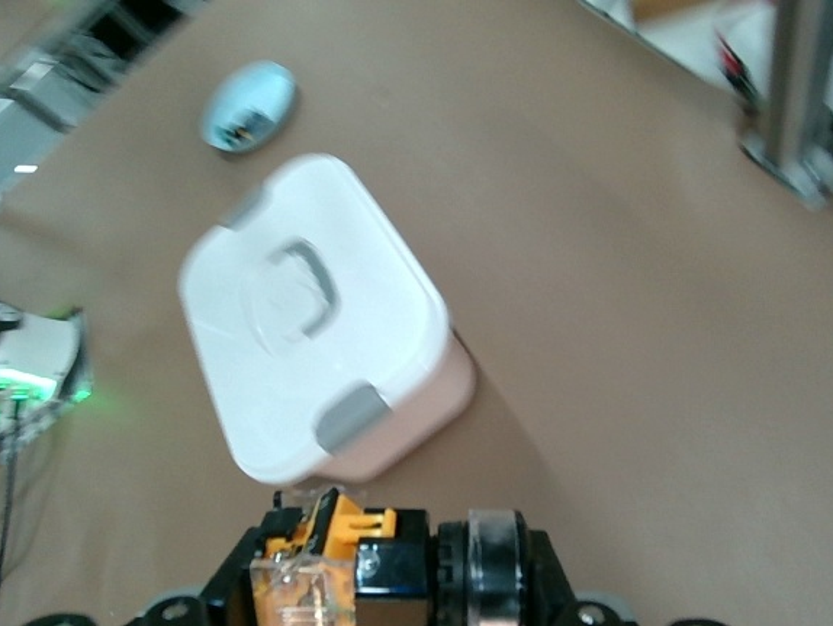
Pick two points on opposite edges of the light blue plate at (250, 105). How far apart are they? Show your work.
True size ~ 16.8 cm
Opposite edges: (227, 151), (271, 63)
Size in the image = sqrt((271 - 227)**2 + (151 - 63)**2) = 98 px
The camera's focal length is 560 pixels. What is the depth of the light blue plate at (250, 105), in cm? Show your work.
Depth = focal length * true size / size in the image = 560 * 16.8 / 98 = 96.0 cm
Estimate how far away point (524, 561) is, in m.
0.133
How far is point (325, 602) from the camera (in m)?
0.128
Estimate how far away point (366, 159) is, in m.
0.833
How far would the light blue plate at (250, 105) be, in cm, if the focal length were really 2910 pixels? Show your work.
Depth = focal length * true size / size in the image = 2910 * 16.8 / 98 = 498.9 cm
